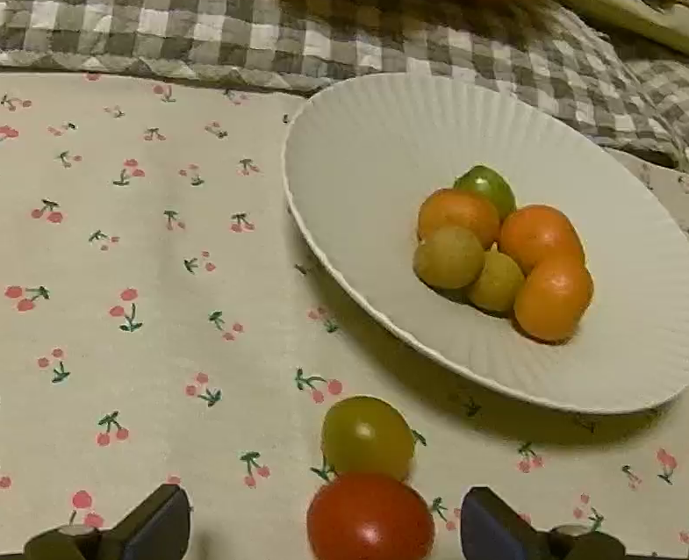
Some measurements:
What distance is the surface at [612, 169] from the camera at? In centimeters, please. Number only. 34.5
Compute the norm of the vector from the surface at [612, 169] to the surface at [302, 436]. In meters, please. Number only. 0.239
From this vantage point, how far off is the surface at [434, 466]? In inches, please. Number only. 8.9
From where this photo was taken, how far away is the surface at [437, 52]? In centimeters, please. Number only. 38.7
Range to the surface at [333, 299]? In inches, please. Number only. 10.5
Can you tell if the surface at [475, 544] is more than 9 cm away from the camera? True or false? true
